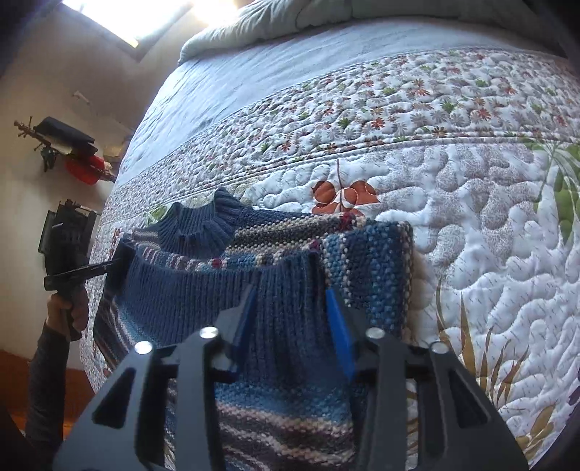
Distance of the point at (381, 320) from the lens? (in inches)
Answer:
4.1
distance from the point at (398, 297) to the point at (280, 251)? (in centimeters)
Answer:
9.3
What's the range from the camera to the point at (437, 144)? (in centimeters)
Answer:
13.3
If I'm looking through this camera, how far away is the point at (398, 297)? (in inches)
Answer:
4.1
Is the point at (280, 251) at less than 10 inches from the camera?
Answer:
yes
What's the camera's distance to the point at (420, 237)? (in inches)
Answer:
5.0
